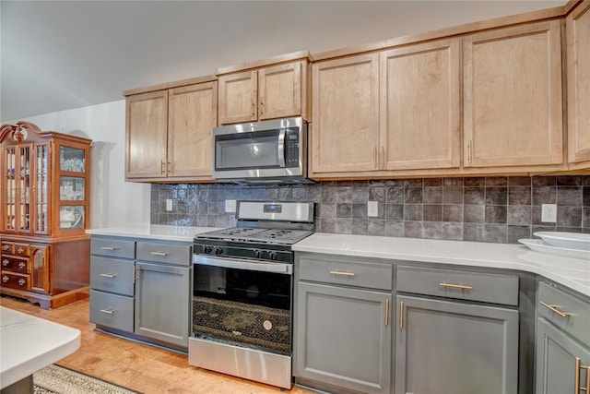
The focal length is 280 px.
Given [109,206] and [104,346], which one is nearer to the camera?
[104,346]

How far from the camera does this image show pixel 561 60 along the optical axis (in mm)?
1509

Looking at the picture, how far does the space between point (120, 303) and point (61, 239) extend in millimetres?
1439

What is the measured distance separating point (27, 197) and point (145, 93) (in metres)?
2.06

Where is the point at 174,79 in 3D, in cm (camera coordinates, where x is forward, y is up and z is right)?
(289, 122, -125)

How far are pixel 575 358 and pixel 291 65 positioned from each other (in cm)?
214

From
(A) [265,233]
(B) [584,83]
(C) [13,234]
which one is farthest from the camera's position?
(C) [13,234]

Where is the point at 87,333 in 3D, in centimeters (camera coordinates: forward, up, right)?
(244, -120, -183)

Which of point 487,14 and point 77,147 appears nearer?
point 487,14

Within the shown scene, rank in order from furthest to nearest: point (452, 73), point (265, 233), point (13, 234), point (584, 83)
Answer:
point (13, 234)
point (265, 233)
point (452, 73)
point (584, 83)

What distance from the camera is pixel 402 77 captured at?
1.81 m

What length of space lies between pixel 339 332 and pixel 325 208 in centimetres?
99

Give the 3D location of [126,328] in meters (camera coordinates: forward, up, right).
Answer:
(2.26, -1.07, -1.37)

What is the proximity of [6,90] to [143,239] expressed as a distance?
3.29 meters

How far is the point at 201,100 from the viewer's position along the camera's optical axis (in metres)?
2.39

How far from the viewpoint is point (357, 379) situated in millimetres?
1596

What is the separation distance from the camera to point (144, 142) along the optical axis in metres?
2.60

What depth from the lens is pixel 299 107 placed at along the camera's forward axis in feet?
6.60

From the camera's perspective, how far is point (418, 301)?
148 cm

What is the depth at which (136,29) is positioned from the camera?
239 centimetres

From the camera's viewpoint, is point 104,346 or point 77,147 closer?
point 104,346

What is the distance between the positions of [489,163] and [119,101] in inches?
148

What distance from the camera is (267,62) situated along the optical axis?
6.86ft
